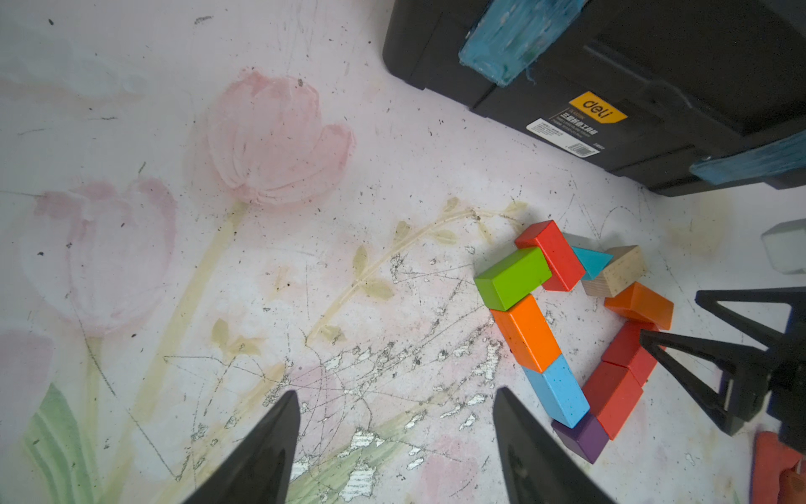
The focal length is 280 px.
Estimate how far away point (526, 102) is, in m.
0.251
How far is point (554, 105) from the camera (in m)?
0.246
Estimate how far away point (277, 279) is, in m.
0.221
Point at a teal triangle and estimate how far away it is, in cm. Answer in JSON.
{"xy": [591, 261], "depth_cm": 27.7}
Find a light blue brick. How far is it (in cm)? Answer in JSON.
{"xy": [558, 390], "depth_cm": 25.3}
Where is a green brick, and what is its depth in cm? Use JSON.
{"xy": [512, 277], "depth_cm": 25.0}
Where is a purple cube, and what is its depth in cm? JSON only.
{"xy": [582, 438], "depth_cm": 25.3}
